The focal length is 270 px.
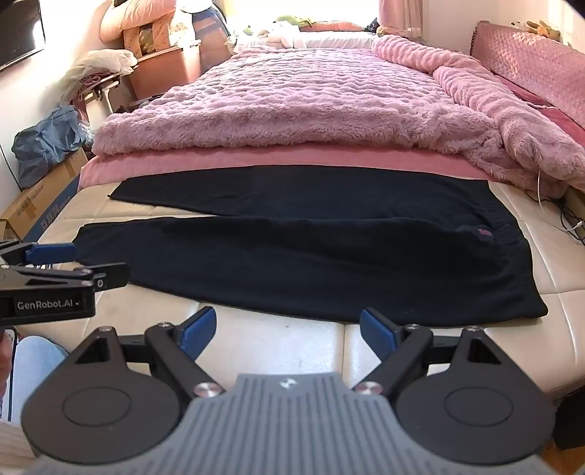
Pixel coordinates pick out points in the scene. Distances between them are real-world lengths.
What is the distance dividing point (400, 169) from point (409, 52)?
1269 mm

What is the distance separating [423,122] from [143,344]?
70.0cm

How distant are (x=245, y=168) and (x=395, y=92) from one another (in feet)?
2.12

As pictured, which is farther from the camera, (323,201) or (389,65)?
(389,65)

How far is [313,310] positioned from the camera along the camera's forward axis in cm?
34.4

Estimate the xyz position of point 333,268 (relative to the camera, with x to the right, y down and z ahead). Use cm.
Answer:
(6.3, 3.1, 38.8)

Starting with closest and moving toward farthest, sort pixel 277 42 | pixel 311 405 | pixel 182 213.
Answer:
pixel 311 405
pixel 182 213
pixel 277 42

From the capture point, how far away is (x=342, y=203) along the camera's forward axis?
0.48m

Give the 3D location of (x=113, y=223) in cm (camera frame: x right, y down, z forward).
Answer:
(-40.0, -5.2, 52.6)

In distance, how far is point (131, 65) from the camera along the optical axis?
1.30 m

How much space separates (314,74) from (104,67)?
49.91 inches

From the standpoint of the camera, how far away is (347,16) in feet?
6.08

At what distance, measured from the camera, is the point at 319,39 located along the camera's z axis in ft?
5.82

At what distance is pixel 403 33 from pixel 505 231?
2.23 m

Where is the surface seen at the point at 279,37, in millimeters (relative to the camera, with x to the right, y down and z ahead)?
(-84, -1723, 1765)

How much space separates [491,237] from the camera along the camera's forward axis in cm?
36.8

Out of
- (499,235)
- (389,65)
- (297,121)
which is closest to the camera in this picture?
(499,235)

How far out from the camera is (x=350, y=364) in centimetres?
29.4

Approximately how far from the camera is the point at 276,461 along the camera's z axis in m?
0.04

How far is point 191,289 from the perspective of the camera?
0.39m

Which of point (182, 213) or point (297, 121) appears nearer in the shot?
point (182, 213)

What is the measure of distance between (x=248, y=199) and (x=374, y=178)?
25.9 centimetres

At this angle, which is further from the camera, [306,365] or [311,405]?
[306,365]
